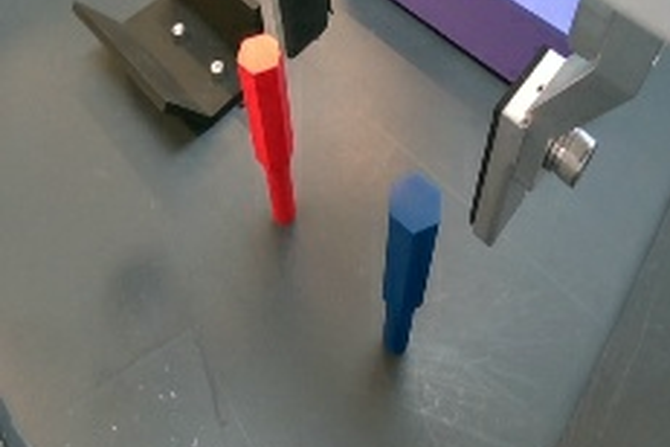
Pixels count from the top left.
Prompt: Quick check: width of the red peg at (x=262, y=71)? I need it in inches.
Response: 0.8 in.

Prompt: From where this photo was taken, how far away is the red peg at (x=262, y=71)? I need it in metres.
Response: 0.214 m.

